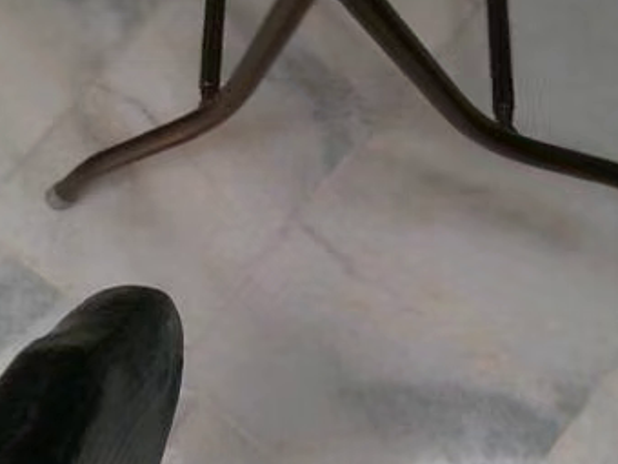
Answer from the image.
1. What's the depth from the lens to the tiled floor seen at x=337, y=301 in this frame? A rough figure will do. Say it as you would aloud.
Seventy centimetres
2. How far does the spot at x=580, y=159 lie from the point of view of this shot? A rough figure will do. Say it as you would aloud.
Sixty centimetres
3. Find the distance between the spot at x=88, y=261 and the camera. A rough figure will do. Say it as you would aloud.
Seventy-four centimetres
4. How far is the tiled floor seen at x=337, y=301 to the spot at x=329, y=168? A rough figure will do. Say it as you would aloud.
Fourteen centimetres
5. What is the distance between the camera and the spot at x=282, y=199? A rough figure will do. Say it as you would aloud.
Seventy-three centimetres
